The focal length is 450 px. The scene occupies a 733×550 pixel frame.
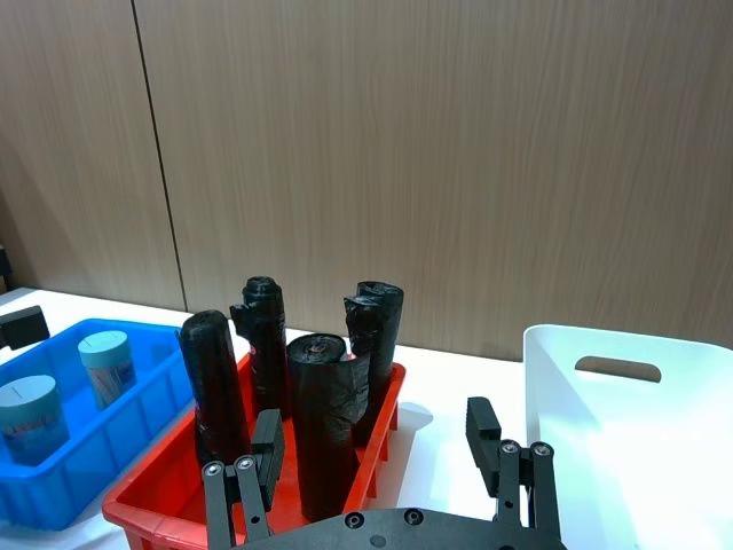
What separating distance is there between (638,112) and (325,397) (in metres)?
0.437

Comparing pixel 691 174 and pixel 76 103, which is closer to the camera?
pixel 691 174

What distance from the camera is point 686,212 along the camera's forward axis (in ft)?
1.617

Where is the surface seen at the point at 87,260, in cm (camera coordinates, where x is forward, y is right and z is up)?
(79.2, -48.9, 2.6)

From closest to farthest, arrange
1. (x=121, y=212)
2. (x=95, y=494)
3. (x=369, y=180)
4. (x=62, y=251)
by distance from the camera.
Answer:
1. (x=95, y=494)
2. (x=369, y=180)
3. (x=121, y=212)
4. (x=62, y=251)

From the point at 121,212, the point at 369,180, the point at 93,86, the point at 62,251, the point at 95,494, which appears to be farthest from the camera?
the point at 62,251

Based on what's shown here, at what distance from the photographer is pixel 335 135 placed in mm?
584

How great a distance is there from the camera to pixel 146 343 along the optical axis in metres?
0.566

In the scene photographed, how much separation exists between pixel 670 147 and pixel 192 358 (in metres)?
0.520

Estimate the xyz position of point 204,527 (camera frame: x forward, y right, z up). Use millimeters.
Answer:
(291, -104, -164)

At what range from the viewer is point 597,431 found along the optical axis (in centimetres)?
47.1

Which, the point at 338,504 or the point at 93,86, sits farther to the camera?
the point at 93,86

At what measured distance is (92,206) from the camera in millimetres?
745

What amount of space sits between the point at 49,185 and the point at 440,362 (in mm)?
706

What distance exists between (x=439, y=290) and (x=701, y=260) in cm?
30.2

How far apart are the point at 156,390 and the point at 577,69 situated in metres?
0.566

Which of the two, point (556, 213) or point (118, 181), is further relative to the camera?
point (118, 181)

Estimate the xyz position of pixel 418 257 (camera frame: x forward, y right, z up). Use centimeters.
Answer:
(60.8, 7.3, 2.5)

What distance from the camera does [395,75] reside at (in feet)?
1.756

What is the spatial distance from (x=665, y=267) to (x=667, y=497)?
0.827 feet

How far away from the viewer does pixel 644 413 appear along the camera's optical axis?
0.459 meters

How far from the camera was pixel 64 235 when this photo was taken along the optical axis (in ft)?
2.581

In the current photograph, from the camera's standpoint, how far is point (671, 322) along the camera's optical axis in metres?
0.538
